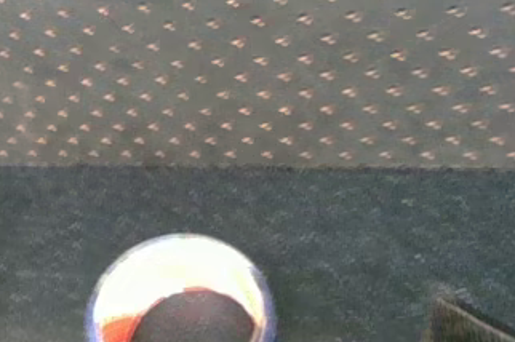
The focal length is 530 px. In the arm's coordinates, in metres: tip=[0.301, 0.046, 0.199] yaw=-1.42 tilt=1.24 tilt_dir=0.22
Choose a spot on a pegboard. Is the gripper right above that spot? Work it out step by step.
Pegboard: at (293, 10)
Spot straight below the gripper: below the image
Gap right in the image ≈ 0.041 m
Gap up in the image ≈ 0.203 m
Image right, in the arm's axes = (cos(yaw), sin(yaw)) = (cos(-1.42), sin(-1.42)) = (0.150, -0.989)
Image up, in the arm's axes = (-sin(yaw), cos(yaw)) = (0.989, 0.150)
Move = gap right * image right + gap up * image up = 0.041 * (0.150, -0.989) + 0.203 * (0.989, 0.150) = (0.207, -0.010) m
Target = tip + move = (0.301, 0.046) + (0.207, -0.010) = (0.508, 0.036) m
Distance to move = sqrt(0.207^2 + (-0.010)^2) = 0.207 m
Lined up (within 0.02 m)? 0.207 >= 0.02, so no
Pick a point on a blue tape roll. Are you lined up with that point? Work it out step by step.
Blue tape roll: at (179, 262)
Spot straight below the gripper: below the image
Gap right in the image ≈ -0.035 m
Gap up in the image ≈ 0.103 m
Image right, in the arm's axes = (cos(yaw), sin(yaw)) = (cos(-1.42), sin(-1.42)) = (0.150, -0.989)
Image up, in the arm's axes = (-sin(yaw), cos(yaw)) = (0.989, 0.150)
Move = gap right * image right + gap up * image up = -0.035 * (0.150, -0.989) + 0.103 * (0.989, 0.150) = (0.097, 0.050) m
Target = tip + move = (0.301, 0.046) + (0.097, 0.050) = (0.398, 0.096) m
Distance to move = sqrt(0.097^2 + 0.050^2) = 0.109 m
Lined up (within 0.02 m)? 0.109 >= 0.02, so no
